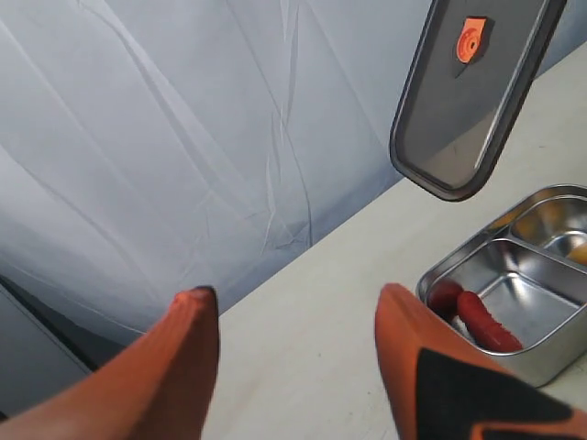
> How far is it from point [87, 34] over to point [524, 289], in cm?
about 66.0 cm
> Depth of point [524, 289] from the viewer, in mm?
about 493 mm
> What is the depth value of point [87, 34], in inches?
about 25.8 in
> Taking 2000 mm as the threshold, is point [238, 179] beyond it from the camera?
no
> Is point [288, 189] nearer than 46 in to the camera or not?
yes
